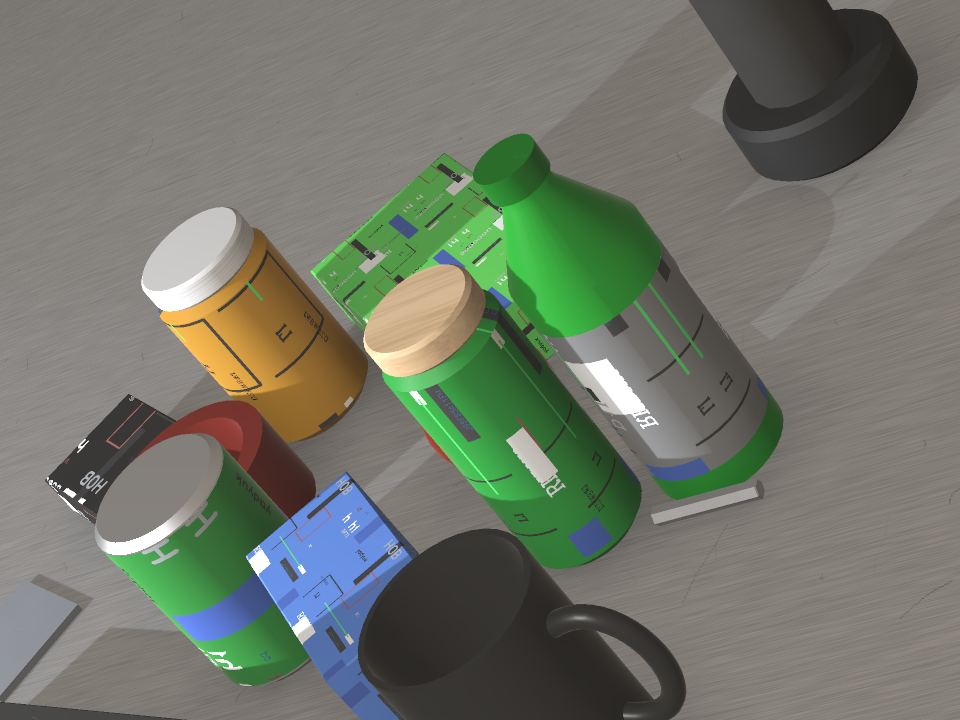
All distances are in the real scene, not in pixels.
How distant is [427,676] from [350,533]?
10.9cm

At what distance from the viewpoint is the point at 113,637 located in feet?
4.260

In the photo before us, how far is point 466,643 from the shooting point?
1030 mm

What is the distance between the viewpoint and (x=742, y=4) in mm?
1184

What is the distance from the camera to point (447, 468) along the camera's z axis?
123.4cm

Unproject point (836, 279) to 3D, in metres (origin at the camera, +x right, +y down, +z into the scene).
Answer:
(0.167, -0.038, 1.162)

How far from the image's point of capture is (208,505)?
1132mm

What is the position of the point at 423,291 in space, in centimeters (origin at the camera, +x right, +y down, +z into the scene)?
(-2.4, -2.9, 106.5)

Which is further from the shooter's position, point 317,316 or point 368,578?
point 317,316

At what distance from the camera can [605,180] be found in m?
1.340

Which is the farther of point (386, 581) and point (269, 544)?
point (269, 544)

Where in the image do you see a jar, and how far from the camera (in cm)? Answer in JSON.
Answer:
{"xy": [255, 323], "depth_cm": 127.5}

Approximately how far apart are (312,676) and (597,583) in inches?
6.24

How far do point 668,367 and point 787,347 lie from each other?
109mm

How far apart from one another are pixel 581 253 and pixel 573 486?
116mm

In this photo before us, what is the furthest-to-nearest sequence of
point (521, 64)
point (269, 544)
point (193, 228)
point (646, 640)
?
1. point (521, 64)
2. point (193, 228)
3. point (269, 544)
4. point (646, 640)

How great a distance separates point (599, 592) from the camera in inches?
43.27

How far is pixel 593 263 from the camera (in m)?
1.029
